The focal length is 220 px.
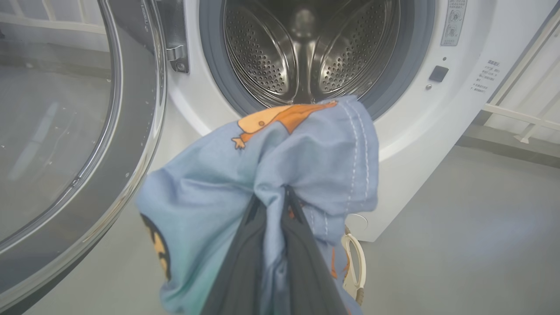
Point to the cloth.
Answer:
(280,162)

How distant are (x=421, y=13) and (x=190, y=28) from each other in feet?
1.073

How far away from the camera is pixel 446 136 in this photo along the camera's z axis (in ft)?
1.245

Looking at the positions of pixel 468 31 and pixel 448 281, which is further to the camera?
pixel 448 281

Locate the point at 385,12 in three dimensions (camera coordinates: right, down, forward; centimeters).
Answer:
(17.5, -22.8, 34.3)

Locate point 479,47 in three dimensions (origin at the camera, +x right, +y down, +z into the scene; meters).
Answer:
(0.288, -0.150, 0.293)

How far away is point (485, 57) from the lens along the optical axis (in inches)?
11.68

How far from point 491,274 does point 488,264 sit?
0.029 m

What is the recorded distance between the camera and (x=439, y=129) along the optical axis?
1.220 feet

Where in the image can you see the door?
[65,131]

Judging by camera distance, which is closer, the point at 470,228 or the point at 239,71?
the point at 239,71

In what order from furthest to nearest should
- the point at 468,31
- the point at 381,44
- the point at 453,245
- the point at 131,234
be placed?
the point at 453,245 > the point at 131,234 > the point at 381,44 > the point at 468,31

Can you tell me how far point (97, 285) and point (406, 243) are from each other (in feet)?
2.534

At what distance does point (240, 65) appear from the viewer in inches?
16.59

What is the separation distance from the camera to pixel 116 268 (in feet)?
1.501

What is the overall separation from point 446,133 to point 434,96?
3.01 inches

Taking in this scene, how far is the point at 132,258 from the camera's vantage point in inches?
18.87

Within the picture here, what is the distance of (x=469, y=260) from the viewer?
60.3 cm

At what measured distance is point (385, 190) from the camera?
1.523 ft
